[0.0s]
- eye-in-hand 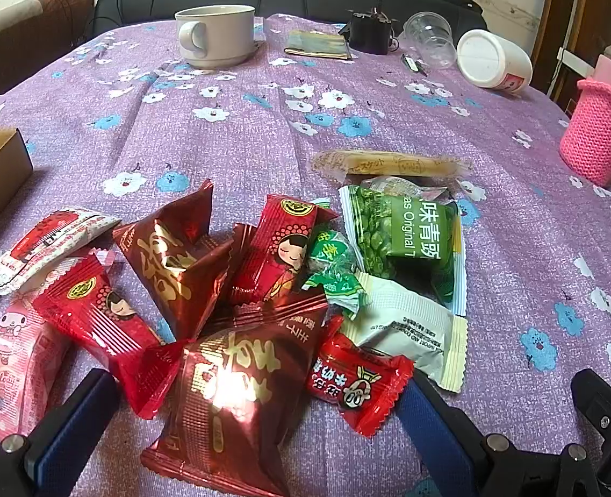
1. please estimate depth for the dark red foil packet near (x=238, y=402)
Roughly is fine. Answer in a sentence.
It's roughly 8cm from the lens.
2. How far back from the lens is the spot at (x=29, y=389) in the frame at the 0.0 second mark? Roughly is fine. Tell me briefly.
8cm or so.
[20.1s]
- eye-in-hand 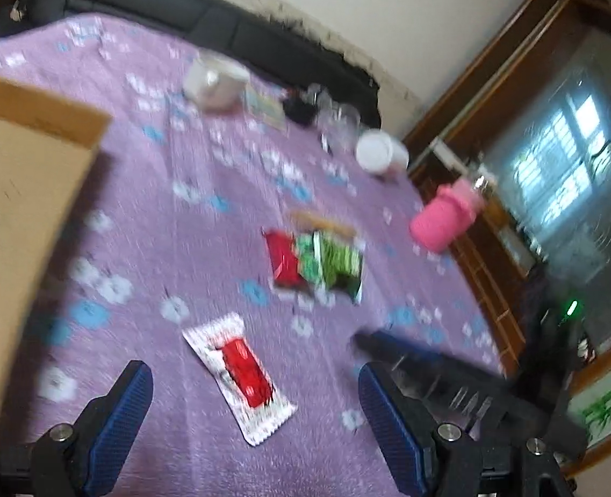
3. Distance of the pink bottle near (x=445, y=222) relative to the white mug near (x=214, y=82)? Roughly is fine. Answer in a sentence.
My estimate is 42cm.
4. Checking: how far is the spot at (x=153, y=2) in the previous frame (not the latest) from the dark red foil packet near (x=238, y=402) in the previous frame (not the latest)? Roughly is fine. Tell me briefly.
About 156cm, straight-line.
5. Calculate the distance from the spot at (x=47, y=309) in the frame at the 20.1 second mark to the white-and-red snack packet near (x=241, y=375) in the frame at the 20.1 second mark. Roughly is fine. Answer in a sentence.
I get 12cm.
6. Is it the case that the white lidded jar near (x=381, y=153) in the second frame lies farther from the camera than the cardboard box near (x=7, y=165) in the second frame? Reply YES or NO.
YES
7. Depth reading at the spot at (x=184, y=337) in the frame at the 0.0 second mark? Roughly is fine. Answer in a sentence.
Its depth is about 10cm.
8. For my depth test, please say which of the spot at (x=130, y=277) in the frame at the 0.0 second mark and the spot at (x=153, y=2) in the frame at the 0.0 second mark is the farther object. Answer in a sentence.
That's the spot at (x=153, y=2) in the frame at the 0.0 second mark.
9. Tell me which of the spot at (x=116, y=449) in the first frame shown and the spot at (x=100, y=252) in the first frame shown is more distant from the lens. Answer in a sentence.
The spot at (x=100, y=252) in the first frame shown sits farther back.
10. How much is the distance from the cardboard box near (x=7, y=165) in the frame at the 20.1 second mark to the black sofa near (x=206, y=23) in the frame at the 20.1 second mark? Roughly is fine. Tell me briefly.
Somewhere around 135cm.
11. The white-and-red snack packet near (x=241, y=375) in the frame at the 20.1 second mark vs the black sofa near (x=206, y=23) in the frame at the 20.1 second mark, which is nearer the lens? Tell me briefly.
The white-and-red snack packet, I think.
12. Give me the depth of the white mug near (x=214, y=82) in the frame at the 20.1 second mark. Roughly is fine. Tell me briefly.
Looks like 36cm.
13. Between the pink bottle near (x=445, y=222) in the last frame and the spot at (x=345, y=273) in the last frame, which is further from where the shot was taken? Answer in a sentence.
The pink bottle near (x=445, y=222) in the last frame is farther.
